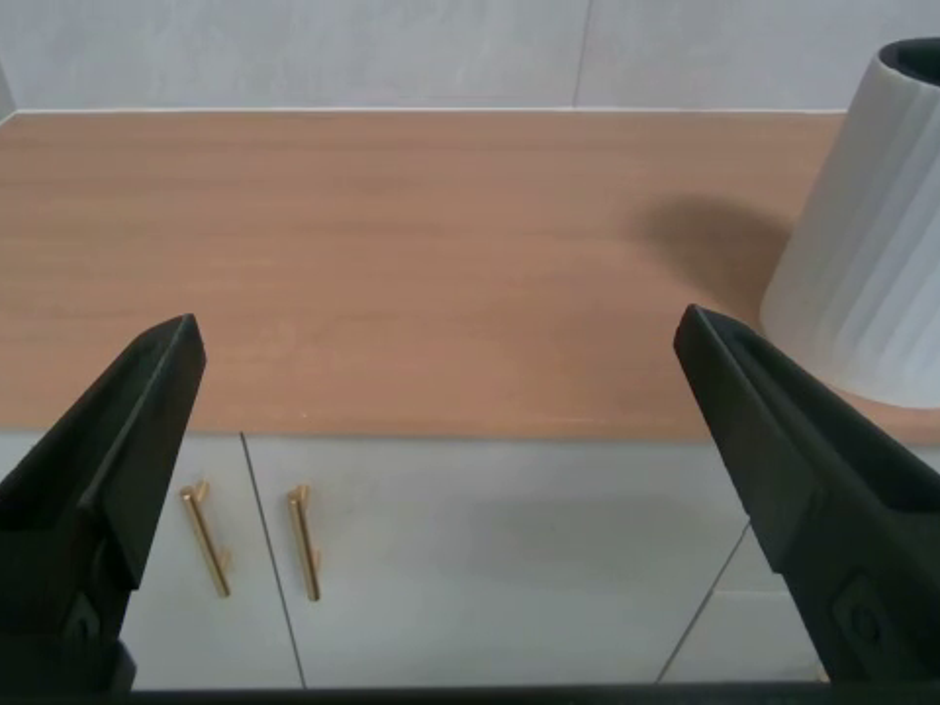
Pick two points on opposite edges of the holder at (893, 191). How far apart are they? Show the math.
True size ≈ 22.7 cm
Edges: (893, 44), (893, 404)
Size in the image = 404 - 44 = 360 px
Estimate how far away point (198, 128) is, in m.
0.82
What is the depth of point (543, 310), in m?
0.51
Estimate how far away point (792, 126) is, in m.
0.82
